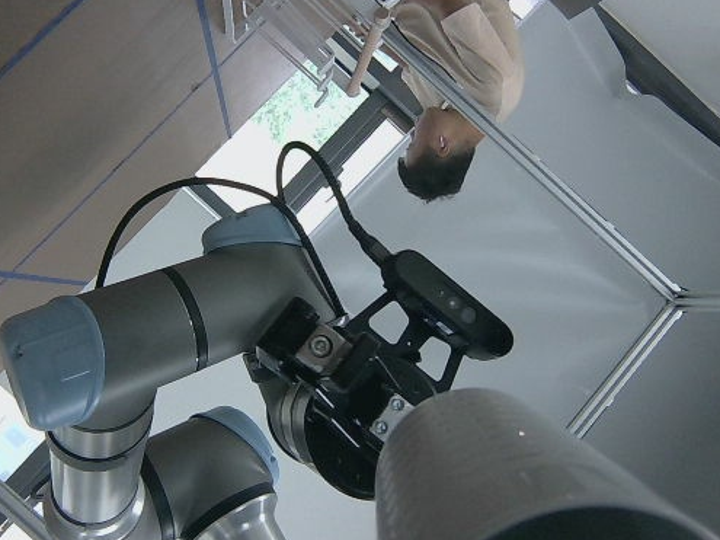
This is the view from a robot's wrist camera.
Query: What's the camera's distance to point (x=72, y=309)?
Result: About 0.421 m
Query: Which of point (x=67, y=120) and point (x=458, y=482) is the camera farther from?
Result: Point (x=67, y=120)
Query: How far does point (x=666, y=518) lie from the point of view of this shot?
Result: About 0.165 m
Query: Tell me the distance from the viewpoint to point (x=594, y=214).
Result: About 1.418 m
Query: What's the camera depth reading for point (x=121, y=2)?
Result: About 0.592 m
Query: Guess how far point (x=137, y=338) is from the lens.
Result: About 0.434 m
